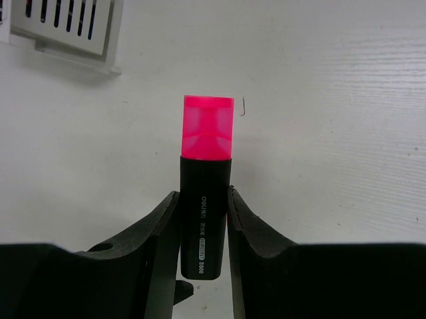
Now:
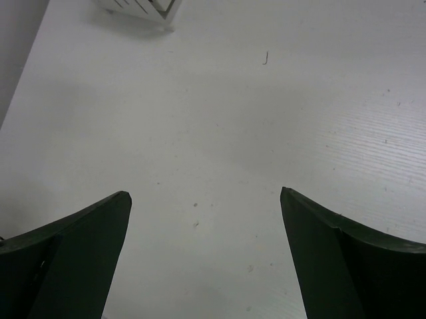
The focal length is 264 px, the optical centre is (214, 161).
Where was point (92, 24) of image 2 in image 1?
[26, 69]
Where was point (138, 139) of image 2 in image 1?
[119, 213]
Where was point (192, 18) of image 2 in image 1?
[138, 53]
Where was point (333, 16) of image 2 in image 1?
[326, 35]
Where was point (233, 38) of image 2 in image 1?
[196, 79]
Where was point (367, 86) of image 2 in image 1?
[386, 140]
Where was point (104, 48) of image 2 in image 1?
[49, 101]
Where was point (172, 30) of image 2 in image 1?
[119, 72]
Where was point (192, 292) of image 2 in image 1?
out of view
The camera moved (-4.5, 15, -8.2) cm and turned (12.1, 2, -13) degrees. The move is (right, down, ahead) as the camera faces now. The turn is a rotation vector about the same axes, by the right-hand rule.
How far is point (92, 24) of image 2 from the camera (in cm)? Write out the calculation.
Same point in image 1: (26, 69)
Lens distortion: small
Without the rotation = (26, 69) rotated by (-12.1, -2, 13) degrees = (43, 88)
Shift in y = 88 − 24 = 64 px
Pixels from centre = 88 − 161 = -73 px
Depth = (focal length × move down − pixels from centre × move ahead) ÷ shift = (264 × 15 − (-73) × (-8.2)) ÷ 64 = (3960 − 598.6) ÷ 64 = 3361.4 ÷ 64 = 52.5 cm
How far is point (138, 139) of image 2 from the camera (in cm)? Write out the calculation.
Same point in image 1: (119, 213)
Lens distortion: small
Without the rotation = (119, 213) rotated by (-12.1, -2, 13) degrees = (86, 249)
Shift in y = 249 − 139 = 110 px
Pixels from centre = 249 − 161 = 88 px
Depth = (focal length × move down − pixels from centre × move ahead) ÷ shift = (264 × 15 − 88 × (-8.2)) ÷ 110 = (3960 − (-721.6)) ÷ 110 = 4681.6 ÷ 110 = 42.6 cm
